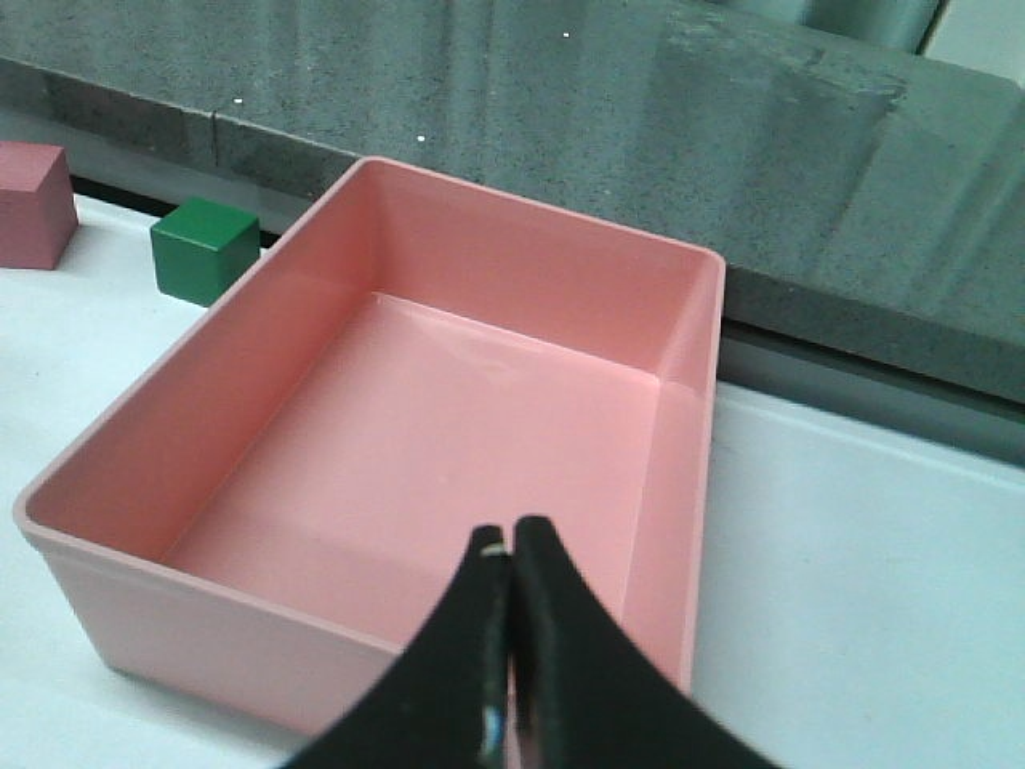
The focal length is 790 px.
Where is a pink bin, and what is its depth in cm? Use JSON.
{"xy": [450, 356], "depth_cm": 52.2}
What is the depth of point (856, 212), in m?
0.596
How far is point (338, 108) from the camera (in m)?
0.572
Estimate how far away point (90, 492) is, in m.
0.306
